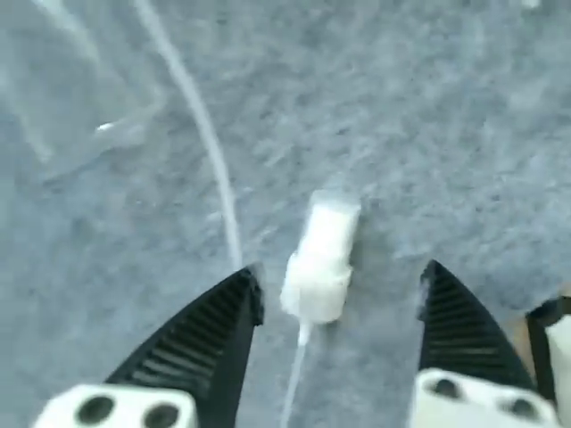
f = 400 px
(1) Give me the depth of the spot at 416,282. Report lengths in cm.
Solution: Roughly 15.0 centimeters.
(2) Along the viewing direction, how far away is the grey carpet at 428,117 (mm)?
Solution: Roughly 126 millimeters.
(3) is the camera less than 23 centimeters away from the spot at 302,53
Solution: Yes.
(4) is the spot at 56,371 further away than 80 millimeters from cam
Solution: Yes.
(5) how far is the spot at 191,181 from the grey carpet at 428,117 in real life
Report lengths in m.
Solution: Roughly 0.083 meters.
